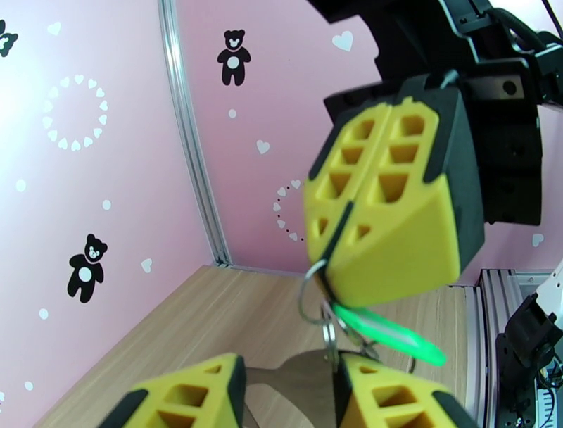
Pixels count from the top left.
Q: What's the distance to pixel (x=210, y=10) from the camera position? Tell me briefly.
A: Pixel (x=210, y=10) appears at a camera distance of 23.7 inches.
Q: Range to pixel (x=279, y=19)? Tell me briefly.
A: Relative to the camera, pixel (x=279, y=19) sits at a depth of 21.7 inches.
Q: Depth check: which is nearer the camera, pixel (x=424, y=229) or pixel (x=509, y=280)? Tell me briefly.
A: Between pixel (x=424, y=229) and pixel (x=509, y=280), the lens is nearest to pixel (x=424, y=229).
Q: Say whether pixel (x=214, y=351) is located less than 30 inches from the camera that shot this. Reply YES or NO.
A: YES
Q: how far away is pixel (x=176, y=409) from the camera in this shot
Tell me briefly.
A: Pixel (x=176, y=409) appears at a camera distance of 2.2 inches.
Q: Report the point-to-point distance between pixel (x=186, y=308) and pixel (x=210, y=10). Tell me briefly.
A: The estimated distance from pixel (x=210, y=10) to pixel (x=186, y=308) is 30.1 inches.
